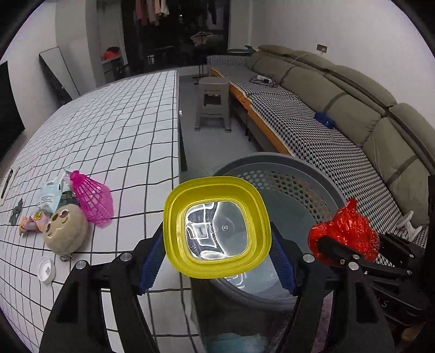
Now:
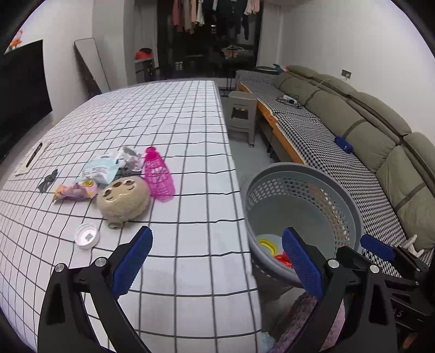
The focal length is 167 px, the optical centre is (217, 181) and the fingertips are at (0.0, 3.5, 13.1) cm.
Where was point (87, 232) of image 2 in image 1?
[46, 265]
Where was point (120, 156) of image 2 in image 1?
[62, 180]
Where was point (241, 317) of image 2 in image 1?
out of view
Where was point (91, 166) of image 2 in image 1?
[41, 195]
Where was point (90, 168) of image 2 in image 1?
[40, 198]
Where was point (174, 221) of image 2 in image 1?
[113, 250]
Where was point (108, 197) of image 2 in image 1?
[48, 233]
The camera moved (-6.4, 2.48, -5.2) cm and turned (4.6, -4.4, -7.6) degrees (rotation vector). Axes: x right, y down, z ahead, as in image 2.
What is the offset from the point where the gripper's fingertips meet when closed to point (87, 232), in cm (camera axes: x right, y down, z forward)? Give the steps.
Match in image 1: (46, 265)
Lens distortion: too large to triangulate
Depth by eye ≈ 17.8 cm
Right of the camera ≈ -18.8 cm
Down from the camera ≈ 7.2 cm
From the fingertips = (right, down, depth) − fingertips = (-18.8, 7.2, 17.8) − (0.0, 3.5, 13.1) = (-18.8, 3.7, 4.7) cm
Between the fingers? no
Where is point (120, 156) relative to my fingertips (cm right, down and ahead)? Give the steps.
Match in image 1: (62, 180)
Lens distortion: too large to triangulate
Depth by eye ≈ 25.0 cm
Right of the camera ≈ -16.7 cm
Down from the camera ≈ -4.4 cm
From the fingertips = (right, down, depth) − fingertips = (-16.7, -4.4, 25.0) − (0.0, 3.5, 13.1) = (-16.7, -7.9, 11.9) cm
Between the fingers? no
